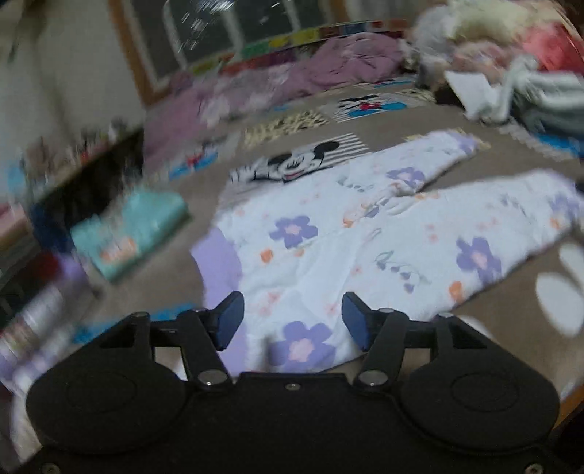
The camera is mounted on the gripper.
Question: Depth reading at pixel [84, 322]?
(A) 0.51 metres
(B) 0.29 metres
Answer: (B)

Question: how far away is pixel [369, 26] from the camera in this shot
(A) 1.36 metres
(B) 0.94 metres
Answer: (A)

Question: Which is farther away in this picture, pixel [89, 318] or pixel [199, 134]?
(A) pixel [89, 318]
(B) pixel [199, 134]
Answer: (B)

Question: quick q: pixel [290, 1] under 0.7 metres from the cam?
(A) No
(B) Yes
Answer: (A)

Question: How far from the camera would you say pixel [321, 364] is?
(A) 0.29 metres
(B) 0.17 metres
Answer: (B)

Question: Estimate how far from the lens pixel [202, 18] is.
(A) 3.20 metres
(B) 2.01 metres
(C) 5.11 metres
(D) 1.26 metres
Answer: (D)

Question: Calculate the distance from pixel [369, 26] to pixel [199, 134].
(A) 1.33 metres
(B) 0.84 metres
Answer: (A)

